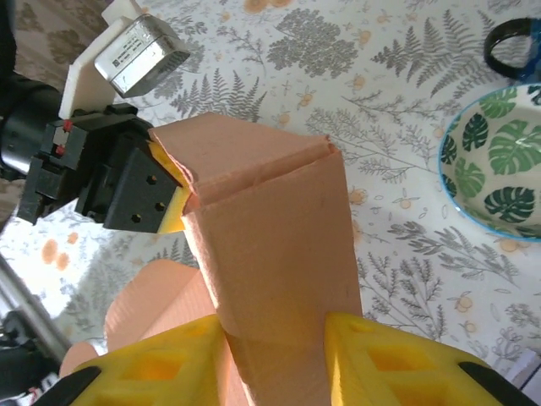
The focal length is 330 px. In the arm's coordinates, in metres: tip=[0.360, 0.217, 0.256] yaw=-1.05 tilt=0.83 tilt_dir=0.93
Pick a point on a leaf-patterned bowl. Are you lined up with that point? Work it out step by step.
Leaf-patterned bowl: at (491, 145)
Going straight down, the gripper lands at: (277, 328)
Offset right in the picture ≈ 0.112 m
Offset up in the picture ≈ 0.137 m
Picture right, in the arm's axes = (cos(yaw), sin(yaw)) = (cos(-1.05), sin(-1.05)) = (0.498, -0.867)
Picture up, in the arm's axes = (-sin(yaw), cos(yaw)) = (0.867, 0.498)
Move = offset right × picture right + offset up × picture up = 0.112 × (0.498, -0.867) + 0.137 × (0.867, 0.498) = (0.175, -0.029) m
New position = tip + move = (0.360, 0.217) + (0.175, -0.029) = (0.535, 0.188) m
Distance to move = √(0.175² + (-0.029)²) = 0.177 m
Lined up (within 0.02 m)? 0.177 ≥ 0.02, so no
